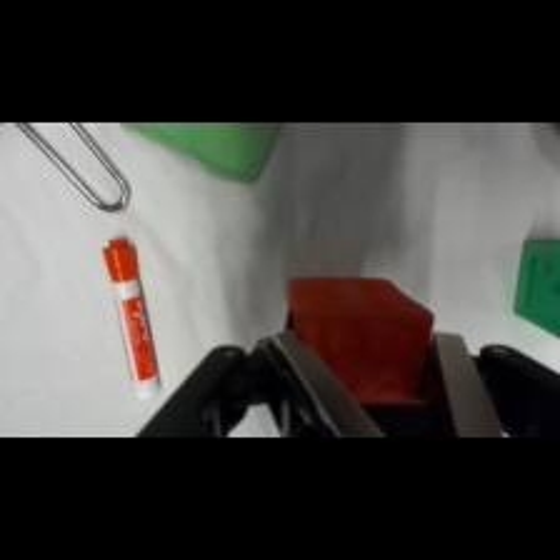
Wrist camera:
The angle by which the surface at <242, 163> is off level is 33°.
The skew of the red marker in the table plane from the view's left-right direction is 86°.
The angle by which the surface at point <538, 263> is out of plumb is 9°.
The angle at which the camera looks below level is 74°.
